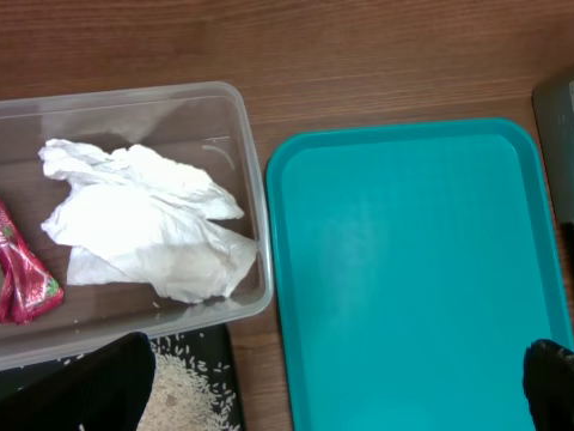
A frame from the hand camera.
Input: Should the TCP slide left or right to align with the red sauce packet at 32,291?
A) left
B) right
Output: A
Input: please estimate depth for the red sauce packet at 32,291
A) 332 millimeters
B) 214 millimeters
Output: A
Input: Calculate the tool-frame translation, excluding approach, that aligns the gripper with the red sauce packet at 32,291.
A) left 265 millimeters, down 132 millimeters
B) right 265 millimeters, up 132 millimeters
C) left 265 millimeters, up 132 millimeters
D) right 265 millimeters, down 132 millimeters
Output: A
